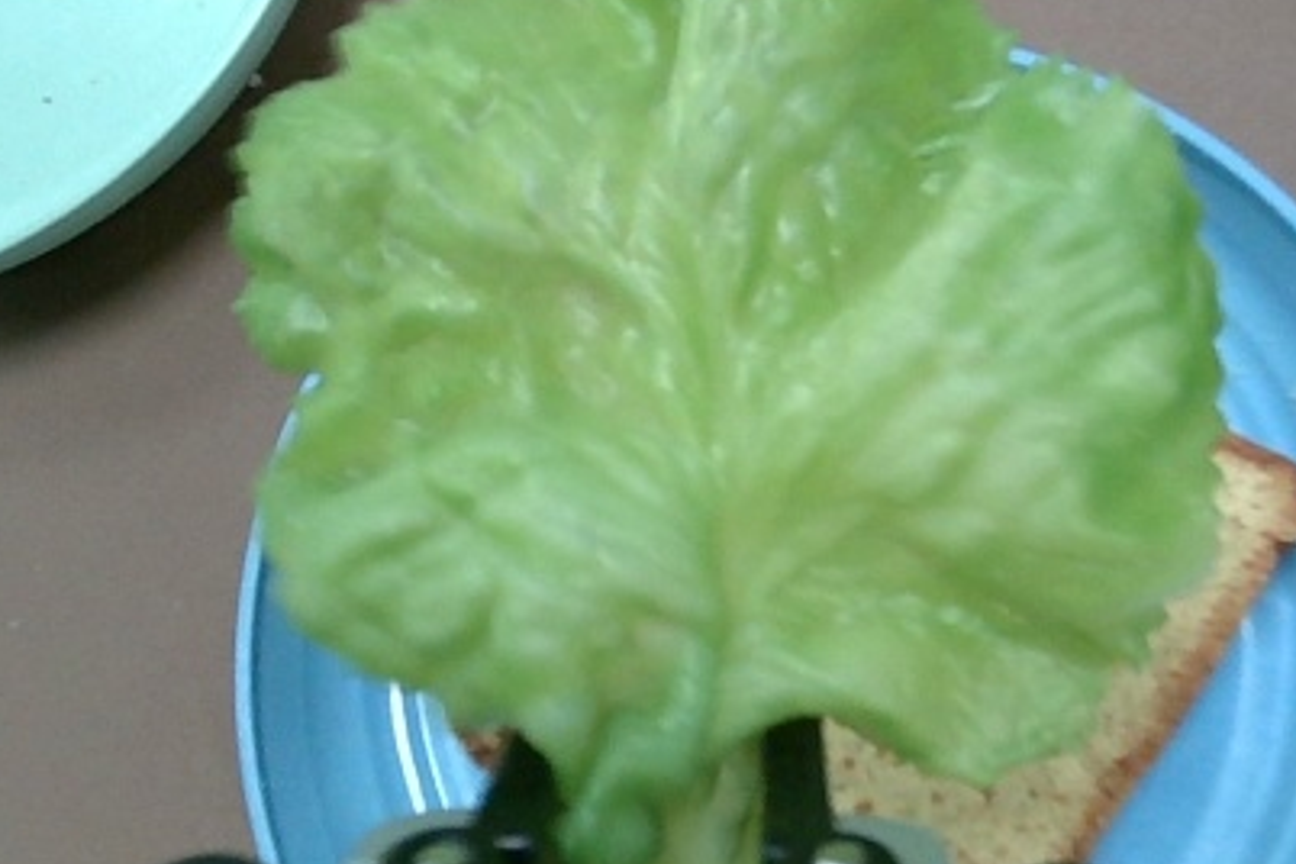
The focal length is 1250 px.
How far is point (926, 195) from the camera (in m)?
0.136
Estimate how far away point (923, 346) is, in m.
0.128
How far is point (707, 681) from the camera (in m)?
0.122
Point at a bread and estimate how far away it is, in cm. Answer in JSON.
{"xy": [1139, 717], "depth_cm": 19.4}
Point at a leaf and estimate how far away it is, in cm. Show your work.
Location: (720, 346)
Endpoints: (322, 643), (1186, 189)
Apparent size = sqrt((1186 - 322)**2 + (643 - 189)**2) = 976 px
Actual size ~ 10.2 cm
Depth = focal length * actual size / apparent size = 1250 * 10.2 / 976 = 13.1 cm
